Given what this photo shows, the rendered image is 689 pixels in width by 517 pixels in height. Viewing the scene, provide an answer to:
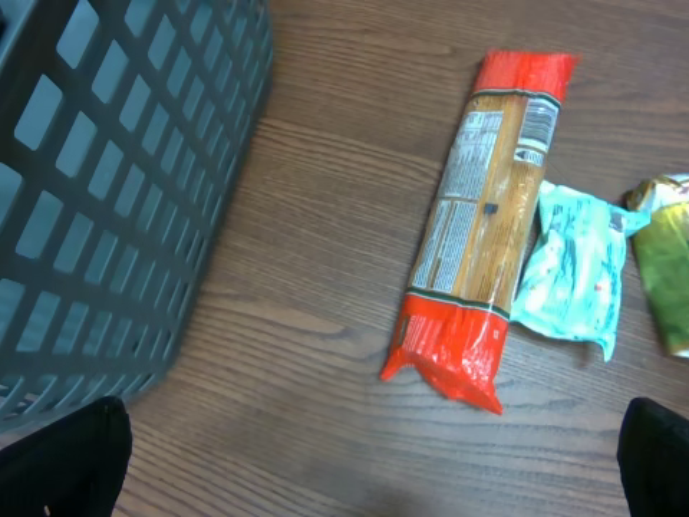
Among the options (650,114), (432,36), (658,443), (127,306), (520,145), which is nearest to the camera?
(658,443)

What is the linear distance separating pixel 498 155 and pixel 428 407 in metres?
0.20

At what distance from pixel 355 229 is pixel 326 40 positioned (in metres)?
0.20

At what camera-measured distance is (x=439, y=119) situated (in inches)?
16.36

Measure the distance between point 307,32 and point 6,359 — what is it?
1.284 feet

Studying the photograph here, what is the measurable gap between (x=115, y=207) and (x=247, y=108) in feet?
0.60

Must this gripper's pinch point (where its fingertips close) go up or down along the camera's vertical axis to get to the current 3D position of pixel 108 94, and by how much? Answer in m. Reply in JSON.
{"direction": "up", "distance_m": 0.104}

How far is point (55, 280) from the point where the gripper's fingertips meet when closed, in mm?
165

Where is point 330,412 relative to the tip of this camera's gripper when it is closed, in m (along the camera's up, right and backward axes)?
(-0.083, -0.014, -0.258)

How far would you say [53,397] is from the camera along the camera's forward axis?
0.22m

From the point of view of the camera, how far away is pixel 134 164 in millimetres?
239

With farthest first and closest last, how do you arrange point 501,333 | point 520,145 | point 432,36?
point 432,36 → point 520,145 → point 501,333

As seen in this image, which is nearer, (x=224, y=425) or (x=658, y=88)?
(x=224, y=425)

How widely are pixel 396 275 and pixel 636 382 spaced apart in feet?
0.65

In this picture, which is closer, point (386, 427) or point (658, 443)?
point (658, 443)

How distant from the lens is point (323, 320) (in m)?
0.37

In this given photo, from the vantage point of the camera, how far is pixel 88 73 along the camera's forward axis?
0.616 feet

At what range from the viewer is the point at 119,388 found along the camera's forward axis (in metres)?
0.29

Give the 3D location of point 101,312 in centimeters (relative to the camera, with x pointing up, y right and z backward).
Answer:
(-2.8, -12.4, -24.4)

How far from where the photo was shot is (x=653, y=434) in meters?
0.08

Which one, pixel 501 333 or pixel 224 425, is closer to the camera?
pixel 501 333

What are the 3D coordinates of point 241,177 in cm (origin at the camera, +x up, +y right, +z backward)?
(7.2, -9.0, -42.0)

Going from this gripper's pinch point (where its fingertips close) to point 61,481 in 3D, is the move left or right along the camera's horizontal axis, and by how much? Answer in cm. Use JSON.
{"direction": "left", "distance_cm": 5.0}

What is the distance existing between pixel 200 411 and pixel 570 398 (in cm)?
28.1

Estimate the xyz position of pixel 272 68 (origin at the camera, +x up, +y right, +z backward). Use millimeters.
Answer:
(167, -63, -412)

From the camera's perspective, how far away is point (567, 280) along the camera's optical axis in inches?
13.14

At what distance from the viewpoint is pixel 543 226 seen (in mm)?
359
